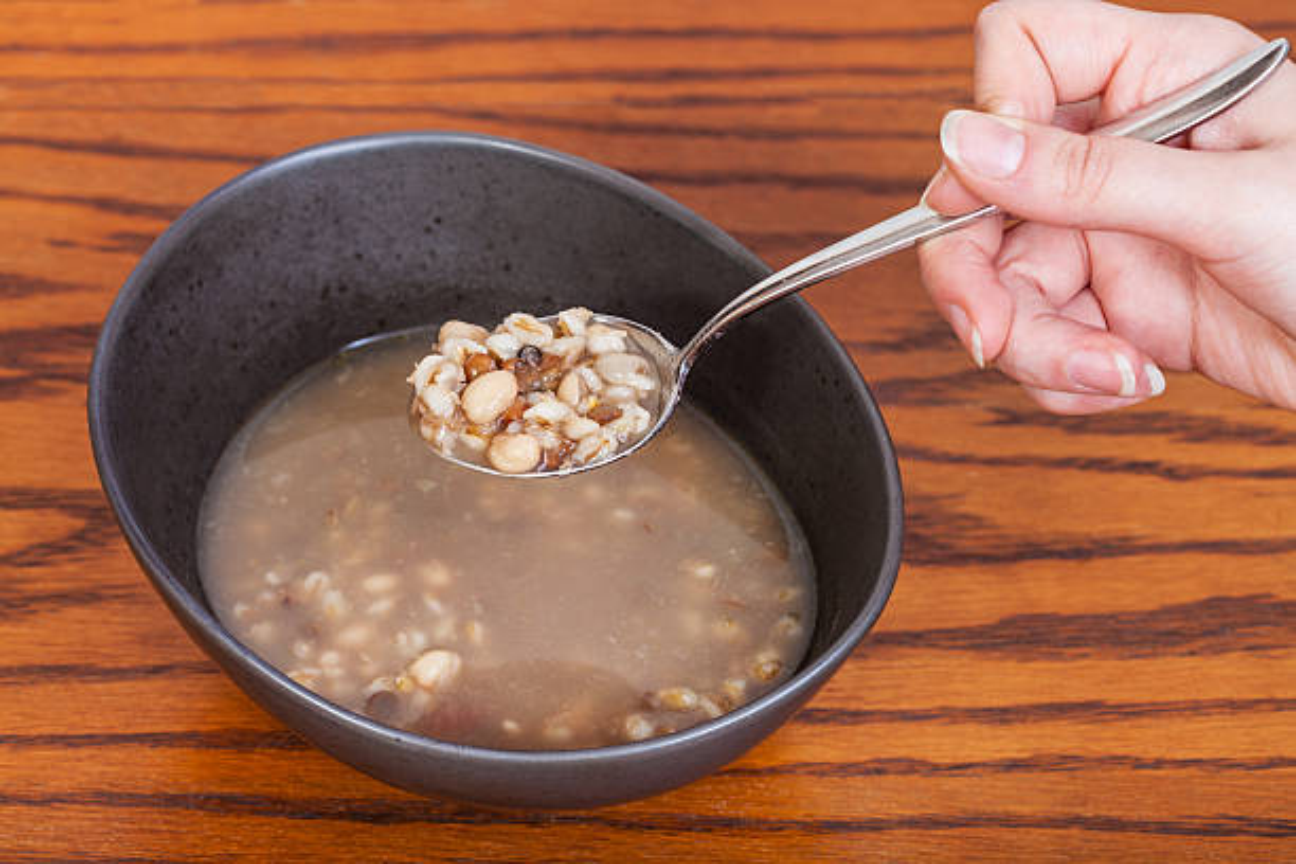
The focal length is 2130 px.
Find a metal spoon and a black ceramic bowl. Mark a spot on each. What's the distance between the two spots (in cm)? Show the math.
Metal spoon: pixel (918, 229), depth ≈ 39.2 cm
Black ceramic bowl: pixel (471, 267), depth ≈ 44.7 cm
Offset across the image ≈ 8.7 cm
Depth offset = 44.7 − 39.2 = 5.5 cm
Total distance = √(offset across the image² + depth offset²) = √(8.7² + 5.5²) = 10.3 cm
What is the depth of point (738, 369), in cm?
42.6
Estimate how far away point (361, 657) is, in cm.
38.7
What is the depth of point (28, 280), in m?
0.45
